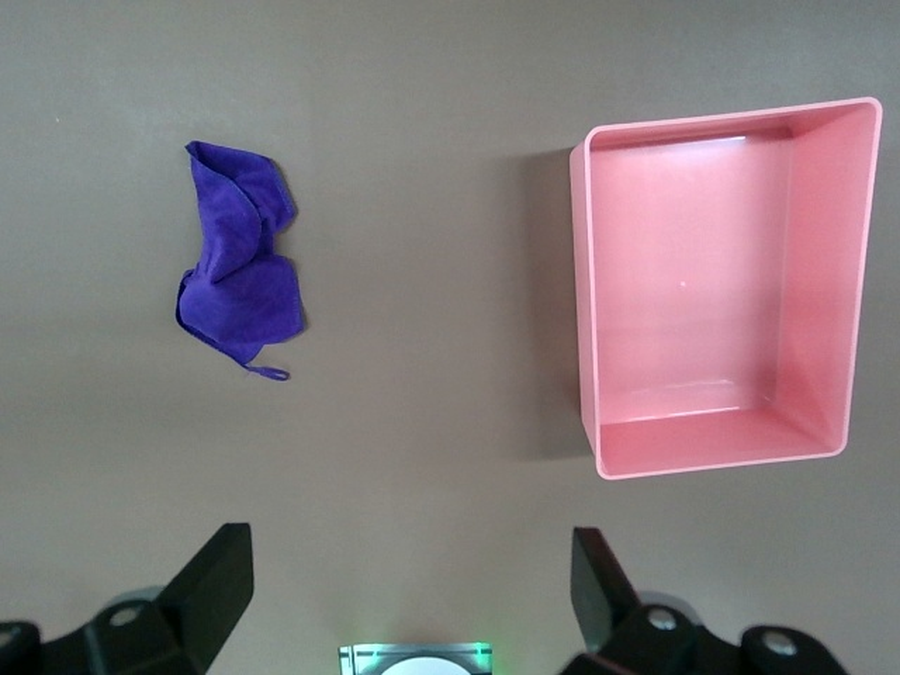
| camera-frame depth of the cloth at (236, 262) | 499 mm. |
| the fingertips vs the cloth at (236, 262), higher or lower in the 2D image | Lower. |
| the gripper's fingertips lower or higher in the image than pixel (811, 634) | Higher. |
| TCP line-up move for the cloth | Left by 185 mm, then up by 91 mm. |
